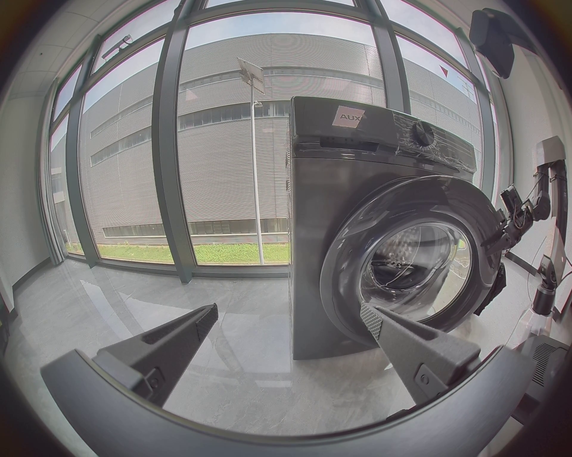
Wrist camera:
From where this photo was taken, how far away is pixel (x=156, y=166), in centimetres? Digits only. 69.2
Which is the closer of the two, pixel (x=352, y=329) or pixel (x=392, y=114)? pixel (x=392, y=114)
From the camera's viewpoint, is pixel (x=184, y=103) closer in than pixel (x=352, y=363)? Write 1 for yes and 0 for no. 0
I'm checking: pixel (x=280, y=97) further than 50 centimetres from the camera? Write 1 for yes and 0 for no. 1
